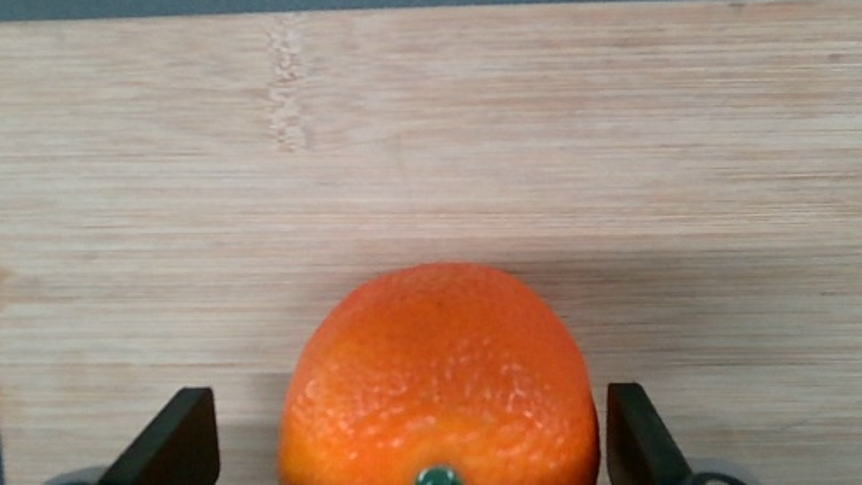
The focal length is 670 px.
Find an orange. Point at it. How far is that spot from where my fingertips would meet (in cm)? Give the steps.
Where the fingertips would meet: pixel (414, 429), depth ≈ 16.4 cm
Orange: pixel (441, 453), depth ≈ 11.3 cm
Forward = object depth − fingertip depth = 11.3 − 16.4 = -5.1 cm
Right of the fingertips ≈ 0.8 cm
Down from the fingertips ≈ -1.5 cm
Distance = √(forward² + right² + down²) = √((-5.1)² + 0.8² + (-1.5)²) = 5.4 cm
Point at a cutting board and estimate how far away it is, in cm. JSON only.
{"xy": [748, 194], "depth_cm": 16.3}
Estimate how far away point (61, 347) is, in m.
0.177
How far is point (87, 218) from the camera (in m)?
0.173
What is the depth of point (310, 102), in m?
0.167
